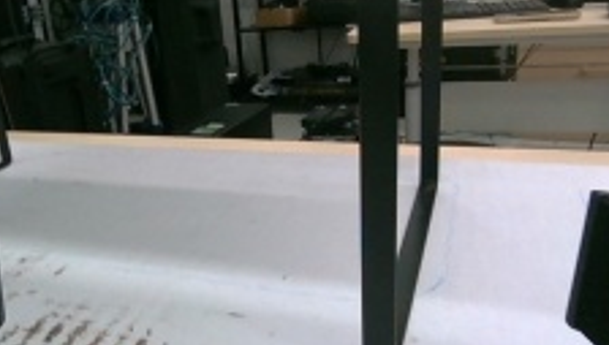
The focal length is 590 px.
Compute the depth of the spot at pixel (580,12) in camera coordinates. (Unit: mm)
Around 1374 mm.
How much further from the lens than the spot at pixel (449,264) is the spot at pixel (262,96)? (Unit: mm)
Around 2908 mm.
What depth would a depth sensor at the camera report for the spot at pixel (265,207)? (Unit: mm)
Around 382 mm.
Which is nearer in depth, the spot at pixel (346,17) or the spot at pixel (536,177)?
The spot at pixel (536,177).
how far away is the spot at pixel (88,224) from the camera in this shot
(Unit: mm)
Around 372 mm.
